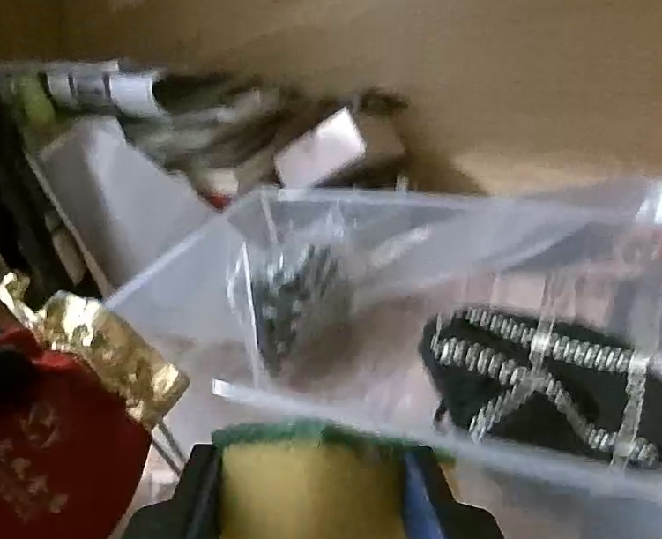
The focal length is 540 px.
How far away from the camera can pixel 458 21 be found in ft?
1.136

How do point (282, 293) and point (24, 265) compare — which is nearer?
point (282, 293)

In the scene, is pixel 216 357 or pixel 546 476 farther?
pixel 216 357

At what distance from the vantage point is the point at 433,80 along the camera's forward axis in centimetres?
37.9

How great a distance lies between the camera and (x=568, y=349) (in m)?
0.226

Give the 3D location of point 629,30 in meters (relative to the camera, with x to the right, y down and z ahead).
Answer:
(0.192, -0.160, 0.291)

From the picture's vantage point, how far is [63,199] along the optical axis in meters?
0.357

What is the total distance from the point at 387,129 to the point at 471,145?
0.208 ft

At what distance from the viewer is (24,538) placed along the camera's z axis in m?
0.132

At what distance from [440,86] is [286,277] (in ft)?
0.670

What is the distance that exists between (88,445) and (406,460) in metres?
0.107

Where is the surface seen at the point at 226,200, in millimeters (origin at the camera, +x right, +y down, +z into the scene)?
(-75, -50, 385)

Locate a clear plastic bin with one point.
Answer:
(631, 452)

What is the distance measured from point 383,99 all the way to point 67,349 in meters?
0.303

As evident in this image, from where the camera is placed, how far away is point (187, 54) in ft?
1.512

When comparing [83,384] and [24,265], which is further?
[24,265]

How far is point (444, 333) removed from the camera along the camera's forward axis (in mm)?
229

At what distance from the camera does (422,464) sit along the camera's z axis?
0.098m
